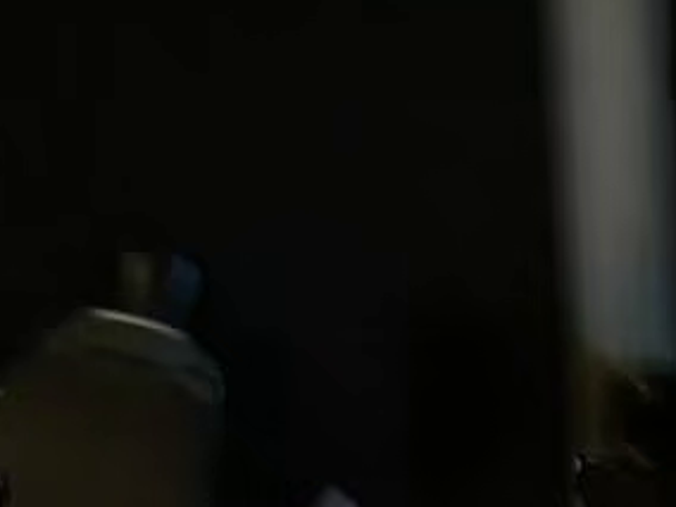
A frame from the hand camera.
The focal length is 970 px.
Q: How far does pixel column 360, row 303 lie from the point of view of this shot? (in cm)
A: The depth is 50.1 centimetres.
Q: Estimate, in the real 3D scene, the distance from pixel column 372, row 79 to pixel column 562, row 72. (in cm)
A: I get 9.4 centimetres.
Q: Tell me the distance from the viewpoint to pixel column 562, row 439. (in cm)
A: It's roughly 51.6 centimetres from the lens.
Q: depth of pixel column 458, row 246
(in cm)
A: That's 50.8 centimetres.
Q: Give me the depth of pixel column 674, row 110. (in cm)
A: I'd estimate 51.5 centimetres.
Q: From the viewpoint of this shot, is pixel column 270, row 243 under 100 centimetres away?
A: Yes.
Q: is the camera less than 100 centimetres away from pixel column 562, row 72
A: Yes.
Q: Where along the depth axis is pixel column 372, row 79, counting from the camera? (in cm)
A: Around 50.2 centimetres.
